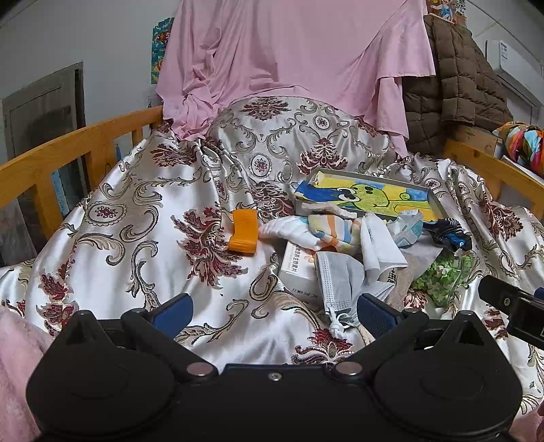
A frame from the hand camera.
Which has more distance from the camera: the spot at pixel <109, 131> or the spot at pixel <221, 420>? Answer: The spot at pixel <109, 131>
Tell me how far it is between the spot at pixel <385, 160> and the spot at pixel <329, 312>. [millimetres] Answer: Around 722 millimetres
What depth would a depth sensor at the camera report for the spot at pixel <379, 310>? [millimetres] Answer: Around 108 millimetres
I want to know how far the spot at pixel <385, 160> is from the camera. [millimetres] Answer: Around 799 millimetres
